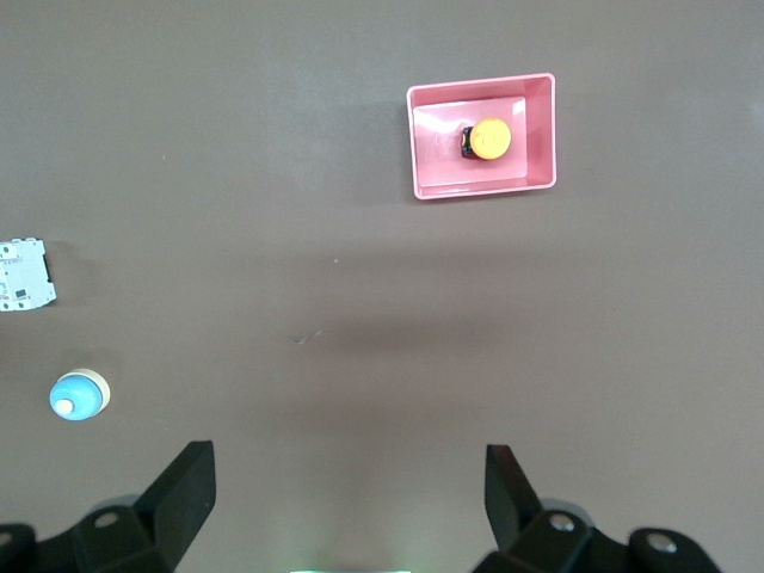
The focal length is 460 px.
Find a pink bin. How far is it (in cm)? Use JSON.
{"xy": [442, 108], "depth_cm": 51.0}
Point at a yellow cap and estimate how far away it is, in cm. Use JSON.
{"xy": [490, 136], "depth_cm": 44.3}
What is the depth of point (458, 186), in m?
0.53
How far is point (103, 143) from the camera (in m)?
0.52
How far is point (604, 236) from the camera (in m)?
0.55
